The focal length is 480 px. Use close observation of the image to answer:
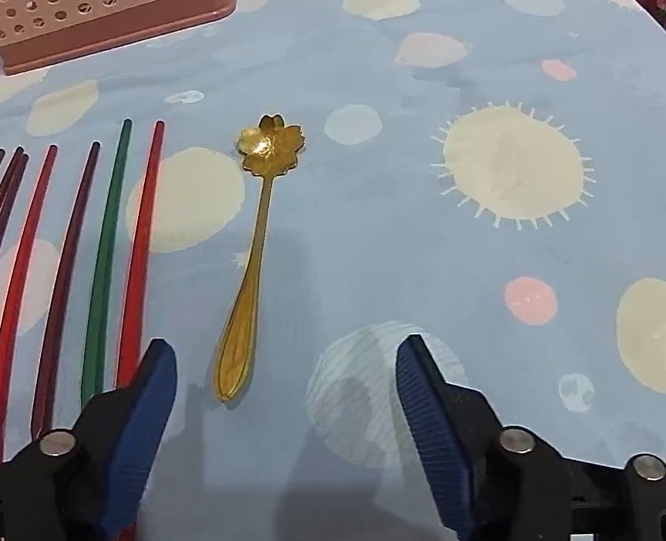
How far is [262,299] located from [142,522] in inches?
3.32

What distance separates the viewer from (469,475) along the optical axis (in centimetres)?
7.6

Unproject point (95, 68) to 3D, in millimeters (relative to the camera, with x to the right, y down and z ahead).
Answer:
(-145, -123, 249)

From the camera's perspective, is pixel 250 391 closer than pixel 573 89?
Yes

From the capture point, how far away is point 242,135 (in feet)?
0.640

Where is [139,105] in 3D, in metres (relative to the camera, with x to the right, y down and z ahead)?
(-0.100, -0.085, 0.223)

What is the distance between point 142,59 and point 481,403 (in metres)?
0.259

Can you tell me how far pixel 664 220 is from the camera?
0.162 metres

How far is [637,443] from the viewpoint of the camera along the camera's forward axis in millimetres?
122

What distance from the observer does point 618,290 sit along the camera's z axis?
15.0cm

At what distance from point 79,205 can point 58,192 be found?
21 millimetres

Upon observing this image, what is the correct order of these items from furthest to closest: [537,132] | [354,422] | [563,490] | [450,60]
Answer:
[450,60]
[537,132]
[354,422]
[563,490]

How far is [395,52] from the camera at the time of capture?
0.227 metres

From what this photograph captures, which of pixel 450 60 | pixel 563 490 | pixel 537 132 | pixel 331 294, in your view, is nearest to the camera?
pixel 563 490

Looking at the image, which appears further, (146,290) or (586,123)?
(586,123)

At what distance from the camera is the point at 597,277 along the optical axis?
15.3cm

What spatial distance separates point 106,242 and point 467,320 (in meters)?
0.138

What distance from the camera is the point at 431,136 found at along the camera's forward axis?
19.3 cm

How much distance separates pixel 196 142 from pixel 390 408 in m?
0.142

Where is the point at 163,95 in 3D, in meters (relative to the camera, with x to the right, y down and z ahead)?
(-0.087, -0.091, 0.225)

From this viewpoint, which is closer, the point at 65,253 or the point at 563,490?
the point at 563,490

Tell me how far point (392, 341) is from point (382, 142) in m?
0.088

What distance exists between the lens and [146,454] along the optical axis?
8.7 centimetres
